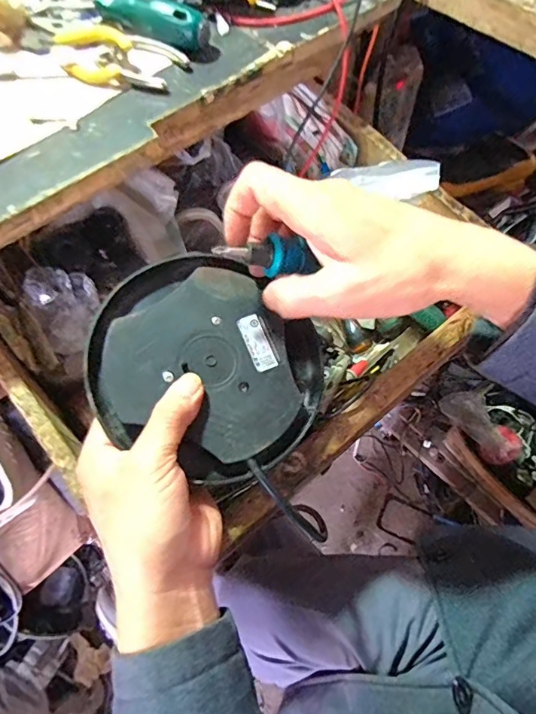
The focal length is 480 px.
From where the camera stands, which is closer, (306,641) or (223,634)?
(223,634)

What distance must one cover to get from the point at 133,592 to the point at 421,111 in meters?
0.74

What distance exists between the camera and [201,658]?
254mm

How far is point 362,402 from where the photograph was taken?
0.35 m

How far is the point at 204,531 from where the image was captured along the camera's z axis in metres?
0.28

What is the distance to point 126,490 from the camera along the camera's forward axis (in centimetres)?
26.3

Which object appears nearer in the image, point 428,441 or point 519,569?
point 519,569

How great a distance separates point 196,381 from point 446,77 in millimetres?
651

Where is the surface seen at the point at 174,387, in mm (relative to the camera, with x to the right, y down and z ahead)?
(-57, 19, 293)

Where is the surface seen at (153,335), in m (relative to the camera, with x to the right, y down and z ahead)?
(-0.074, -0.014, 0.312)

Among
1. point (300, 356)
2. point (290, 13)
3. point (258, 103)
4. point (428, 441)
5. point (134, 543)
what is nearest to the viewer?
point (134, 543)

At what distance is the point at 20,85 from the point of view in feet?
1.17

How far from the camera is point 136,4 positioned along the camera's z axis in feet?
1.19

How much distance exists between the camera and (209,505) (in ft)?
0.99

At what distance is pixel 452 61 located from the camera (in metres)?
0.68

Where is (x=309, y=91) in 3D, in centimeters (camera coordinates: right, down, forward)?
(4.1, -26.5, 47.8)

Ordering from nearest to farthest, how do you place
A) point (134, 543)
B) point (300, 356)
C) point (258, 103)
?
point (134, 543) → point (300, 356) → point (258, 103)

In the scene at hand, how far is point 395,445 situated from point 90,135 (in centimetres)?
88.5

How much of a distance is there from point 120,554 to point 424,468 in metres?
0.87

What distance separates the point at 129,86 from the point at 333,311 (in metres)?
0.24

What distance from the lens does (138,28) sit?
14.47 inches
